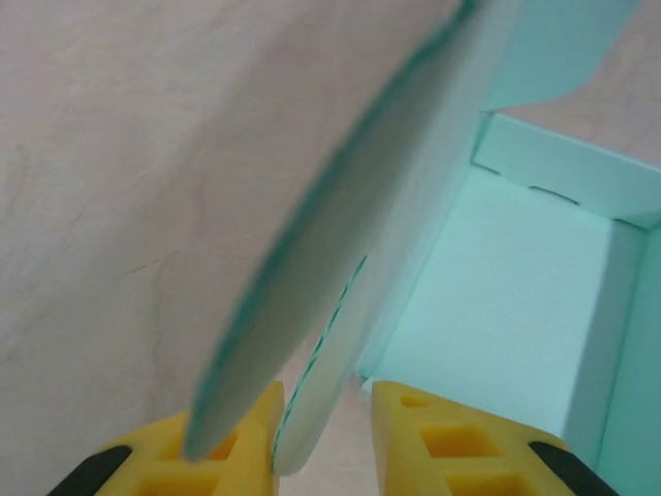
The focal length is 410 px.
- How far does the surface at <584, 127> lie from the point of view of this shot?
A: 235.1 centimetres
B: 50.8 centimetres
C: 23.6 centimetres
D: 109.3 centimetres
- C
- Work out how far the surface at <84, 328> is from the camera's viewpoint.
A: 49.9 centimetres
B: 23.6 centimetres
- B
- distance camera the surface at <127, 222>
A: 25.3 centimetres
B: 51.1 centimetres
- A
